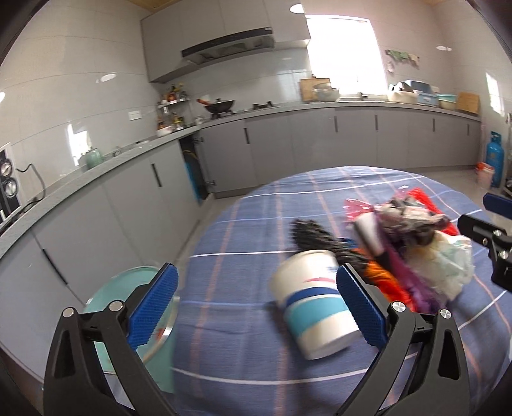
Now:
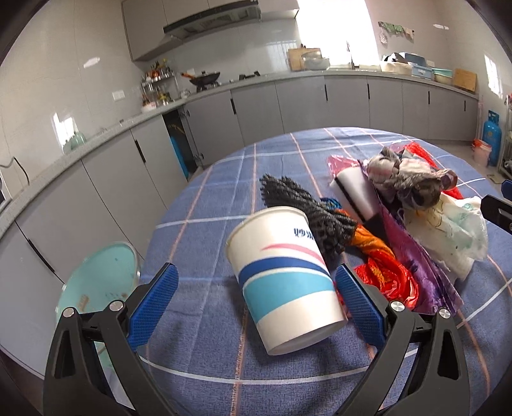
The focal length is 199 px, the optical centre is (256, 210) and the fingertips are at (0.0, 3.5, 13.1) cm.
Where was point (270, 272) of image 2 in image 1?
[308, 299]
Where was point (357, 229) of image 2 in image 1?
[369, 264]
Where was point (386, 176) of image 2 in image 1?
[393, 222]
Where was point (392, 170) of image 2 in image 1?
[398, 217]
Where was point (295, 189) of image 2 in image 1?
[319, 231]
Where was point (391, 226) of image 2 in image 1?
[396, 261]
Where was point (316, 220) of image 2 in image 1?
[339, 258]
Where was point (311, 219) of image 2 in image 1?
[335, 257]
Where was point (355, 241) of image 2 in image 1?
[367, 273]
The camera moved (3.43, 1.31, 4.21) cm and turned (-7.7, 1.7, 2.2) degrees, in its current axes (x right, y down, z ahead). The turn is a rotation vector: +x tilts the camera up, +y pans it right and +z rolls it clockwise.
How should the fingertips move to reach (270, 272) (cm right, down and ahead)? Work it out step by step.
Match in image 1: (308, 299)
Lens distortion: too large to triangulate
Depth ≈ 10.5 cm
Right of the camera = (x − centre x) × depth / focal length = (270 − 256) × 10.5 / 199 = 0.7 cm
Down from the camera = (y − centre y) × depth / focal length = (272 − 210) × 10.5 / 199 = 3.3 cm
From the fingertips = (right, down, depth) − fingertips = (0.7, 3.3, 10.5) − (0.0, 3.5, 13.1) = (0.7, -0.2, -2.6) cm
Between the fingers? yes
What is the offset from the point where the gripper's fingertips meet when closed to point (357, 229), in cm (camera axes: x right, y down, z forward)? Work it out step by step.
Match in image 1: (369, 264)
Lens distortion: too large to triangulate
Depth ≈ 15.6 cm
Right of the camera ≈ 8.8 cm
Down from the camera ≈ 1.7 cm
From the fingertips = (right, down, depth) − fingertips = (8.8, 1.7, 15.6) − (0.0, 3.5, 13.1) = (8.8, -1.8, 2.5) cm
Between the fingers? no
